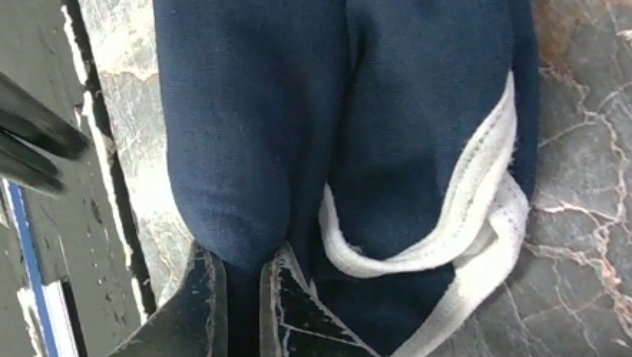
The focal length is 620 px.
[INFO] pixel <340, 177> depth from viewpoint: 13.9 cm
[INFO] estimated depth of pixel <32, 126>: 8.7 cm
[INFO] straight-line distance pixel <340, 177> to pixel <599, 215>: 5.1 cm
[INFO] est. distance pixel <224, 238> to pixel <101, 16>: 11.5 cm
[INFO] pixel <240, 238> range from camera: 12.2 cm
